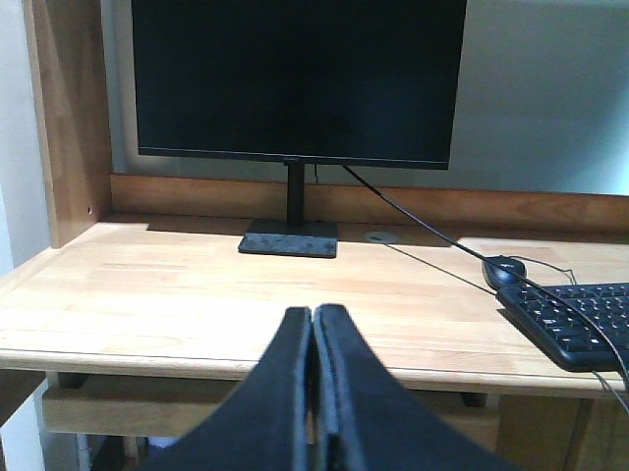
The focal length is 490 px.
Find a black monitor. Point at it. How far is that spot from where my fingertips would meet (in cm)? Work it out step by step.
Where the fingertips would meet: at (316, 340), depth ≈ 12.0 cm
Black monitor: at (296, 82), depth ≈ 83.2 cm
Ahead = object depth − fingertip depth = 83.2 − 12.0 = 71.2 cm
Right of the fingertips ≈ -3.4 cm
Down from the fingertips ≈ -26.3 cm
Total distance = √(ahead² + right² + down²) = √(71.2² + (-3.4)² + (-26.3)²) = 76.0 cm
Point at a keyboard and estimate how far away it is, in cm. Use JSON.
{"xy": [575, 318], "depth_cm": 61.4}
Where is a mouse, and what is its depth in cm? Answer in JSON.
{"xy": [503, 275], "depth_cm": 75.1}
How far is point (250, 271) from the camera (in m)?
0.777
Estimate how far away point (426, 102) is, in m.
0.836
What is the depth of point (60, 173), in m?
0.821
